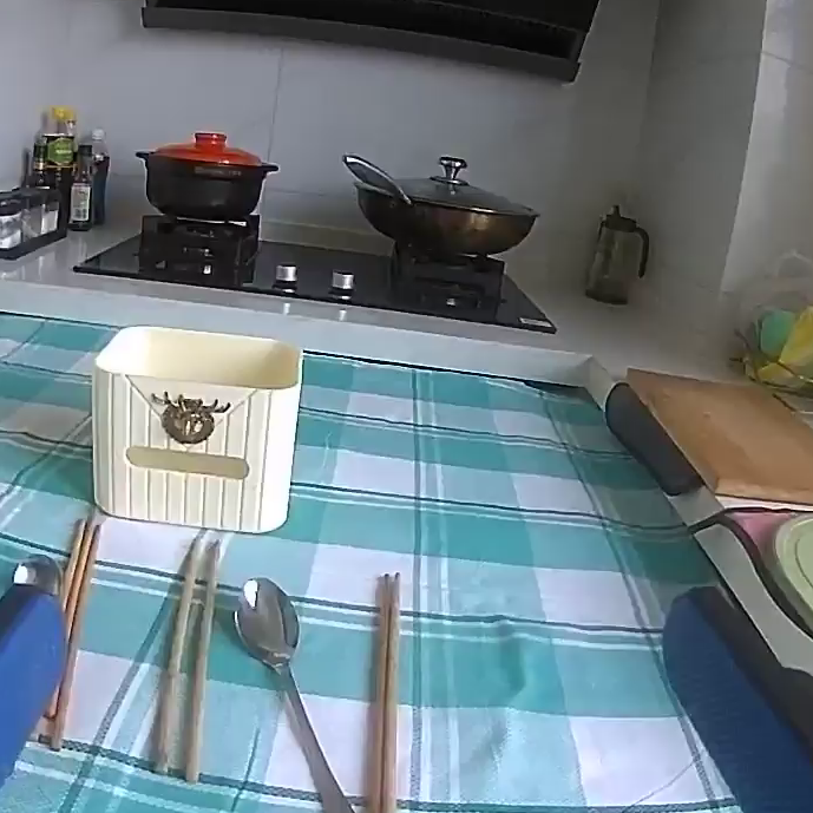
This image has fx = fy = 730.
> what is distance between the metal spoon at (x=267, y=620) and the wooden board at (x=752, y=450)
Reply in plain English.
A string stretched from the metal spoon at (x=267, y=620) to the wooden board at (x=752, y=450) would measure 51.2 centimetres.
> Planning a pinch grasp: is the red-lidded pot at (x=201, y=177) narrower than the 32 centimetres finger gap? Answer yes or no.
yes
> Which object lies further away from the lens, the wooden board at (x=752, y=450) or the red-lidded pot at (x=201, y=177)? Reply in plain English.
Measured from the camera, the farther of the wooden board at (x=752, y=450) and the red-lidded pot at (x=201, y=177) is the red-lidded pot.
